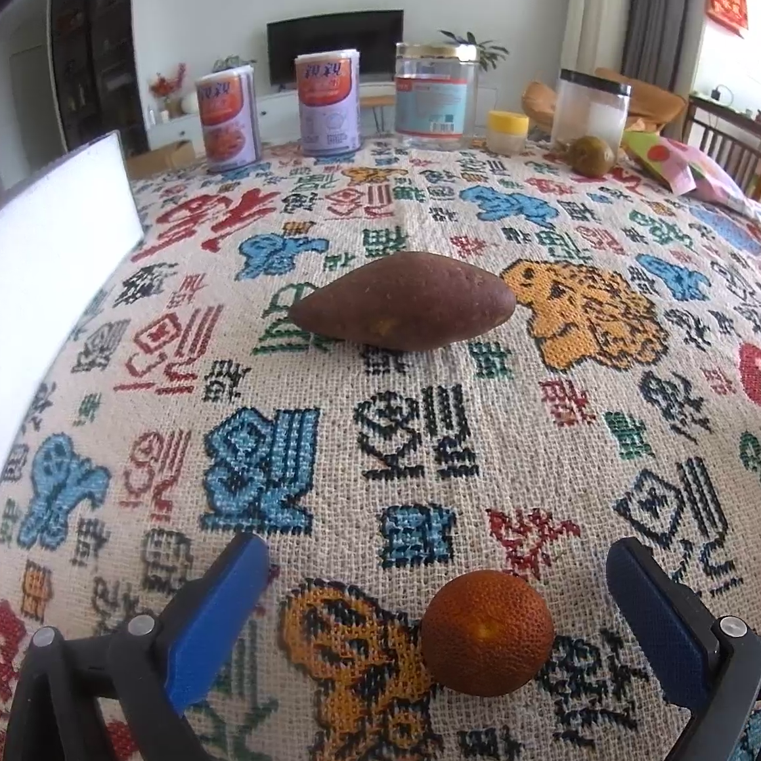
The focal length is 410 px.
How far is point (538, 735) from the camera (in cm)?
8.2
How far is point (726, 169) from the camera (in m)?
1.346
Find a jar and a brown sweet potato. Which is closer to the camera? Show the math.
Jar: at (436, 79), depth: about 29.7 cm
Brown sweet potato: at (407, 301), depth: about 14.0 cm
Compare the depths: 14.0 < 29.7
Closer: brown sweet potato
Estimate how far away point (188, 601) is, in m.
0.071
